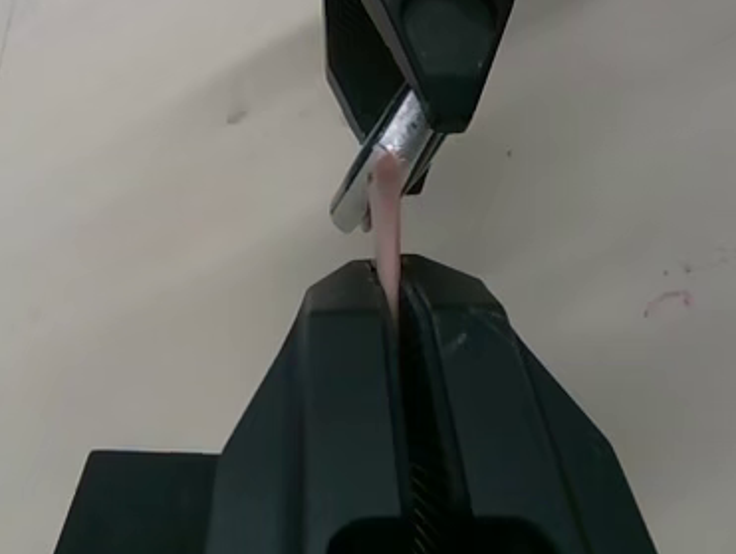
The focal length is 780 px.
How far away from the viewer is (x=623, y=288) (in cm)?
20.0

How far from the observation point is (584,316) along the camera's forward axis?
7.91 inches

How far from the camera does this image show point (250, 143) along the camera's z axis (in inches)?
12.09

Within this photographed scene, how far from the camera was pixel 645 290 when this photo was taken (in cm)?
19.7

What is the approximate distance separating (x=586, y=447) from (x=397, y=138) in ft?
0.181

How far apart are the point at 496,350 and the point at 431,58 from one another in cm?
4.7

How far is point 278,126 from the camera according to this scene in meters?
0.303

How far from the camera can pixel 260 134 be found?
30.7cm

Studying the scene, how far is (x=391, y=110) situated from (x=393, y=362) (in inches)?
2.08

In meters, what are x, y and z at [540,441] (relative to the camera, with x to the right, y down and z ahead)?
(0.014, 0.014, 0.067)

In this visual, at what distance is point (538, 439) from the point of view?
2.65 inches

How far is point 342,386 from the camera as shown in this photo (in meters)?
0.068

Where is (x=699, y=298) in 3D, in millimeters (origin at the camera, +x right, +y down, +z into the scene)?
(78, 5, 190)

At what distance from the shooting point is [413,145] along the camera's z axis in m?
0.110

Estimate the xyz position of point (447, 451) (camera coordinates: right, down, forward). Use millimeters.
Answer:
(6, 14, 66)
